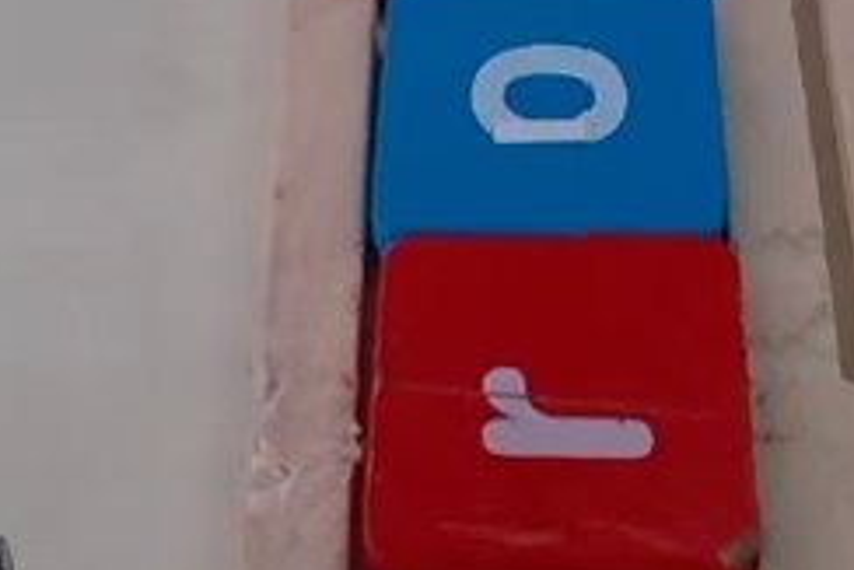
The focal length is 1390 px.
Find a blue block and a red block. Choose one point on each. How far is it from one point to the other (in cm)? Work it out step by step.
Blue block: pixel (547, 103), depth ~ 13.1 cm
Red block: pixel (561, 407), depth ~ 11.7 cm
Gap across the image ~ 3.0 cm
Depth gap = 13.1 - 11.7 = 1.4 cm
Total distance = sqrt(gap across the image**2 + depth gap**2) = sqrt(3.0**2 + 1.4**2) = 3.3 cm
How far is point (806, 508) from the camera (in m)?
0.117
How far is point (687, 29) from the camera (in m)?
0.134
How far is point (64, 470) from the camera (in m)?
0.126
